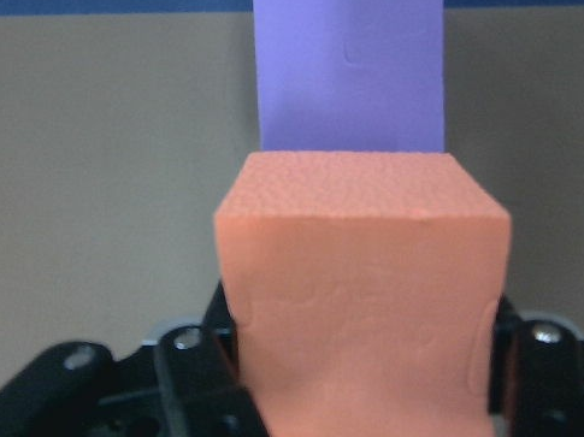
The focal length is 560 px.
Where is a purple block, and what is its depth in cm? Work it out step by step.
Location: (351, 57)
Endpoints: (256, 61), (444, 60)
Apparent size = √((444 - 256)² + (61 - 60)²) = 188 px
Actual size ≈ 5.7 cm
Depth = focal length · actual size / apparent size = 560 · 5.7 / 188 = 17.0 cm
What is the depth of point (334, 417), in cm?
12.4
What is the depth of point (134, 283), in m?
0.255
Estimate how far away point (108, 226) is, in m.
0.254
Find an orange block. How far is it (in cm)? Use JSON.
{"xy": [364, 291], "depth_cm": 11.8}
